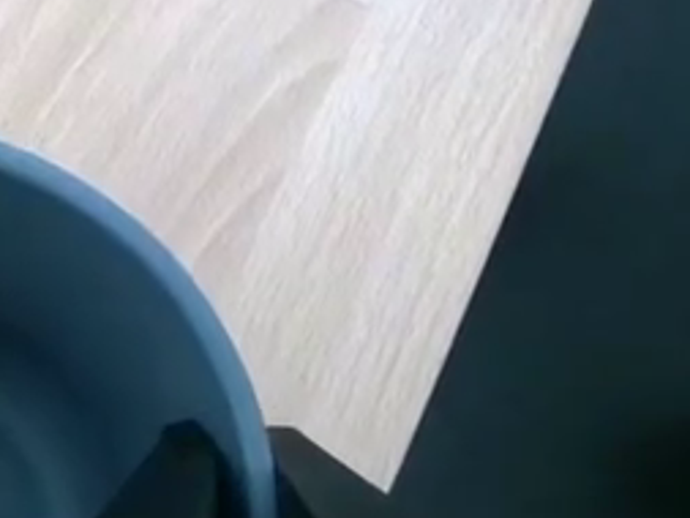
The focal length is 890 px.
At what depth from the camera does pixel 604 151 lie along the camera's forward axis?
1.255 ft

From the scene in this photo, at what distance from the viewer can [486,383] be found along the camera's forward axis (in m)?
0.342

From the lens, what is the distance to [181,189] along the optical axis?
189 millimetres

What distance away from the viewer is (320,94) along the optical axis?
0.204 meters

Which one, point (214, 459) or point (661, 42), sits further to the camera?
point (661, 42)

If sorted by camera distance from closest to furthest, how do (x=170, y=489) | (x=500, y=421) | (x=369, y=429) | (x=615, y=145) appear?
(x=170, y=489), (x=369, y=429), (x=500, y=421), (x=615, y=145)

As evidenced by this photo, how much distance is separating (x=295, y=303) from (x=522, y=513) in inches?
7.04

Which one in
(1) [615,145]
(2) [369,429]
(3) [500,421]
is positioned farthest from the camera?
(1) [615,145]

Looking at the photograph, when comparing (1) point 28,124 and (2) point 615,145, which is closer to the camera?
(1) point 28,124

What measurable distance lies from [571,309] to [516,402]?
0.141ft

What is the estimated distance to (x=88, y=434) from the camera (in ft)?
0.432

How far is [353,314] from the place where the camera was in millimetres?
190

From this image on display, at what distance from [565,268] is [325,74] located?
185 millimetres

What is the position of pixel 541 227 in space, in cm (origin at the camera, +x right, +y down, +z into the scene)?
(7.3, -1.1, 36.6)

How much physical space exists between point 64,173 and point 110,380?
0.036 meters

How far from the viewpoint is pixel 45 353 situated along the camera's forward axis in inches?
5.02

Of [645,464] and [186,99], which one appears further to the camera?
[645,464]

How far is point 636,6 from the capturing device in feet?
1.334

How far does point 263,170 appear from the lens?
195 mm

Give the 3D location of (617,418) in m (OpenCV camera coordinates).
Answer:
(0.097, 0.060, 0.349)

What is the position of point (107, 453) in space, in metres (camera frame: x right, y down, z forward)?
(-0.036, 0.030, 0.129)

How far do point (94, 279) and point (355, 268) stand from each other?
0.095 m

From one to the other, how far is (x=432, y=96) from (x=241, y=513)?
0.457 ft
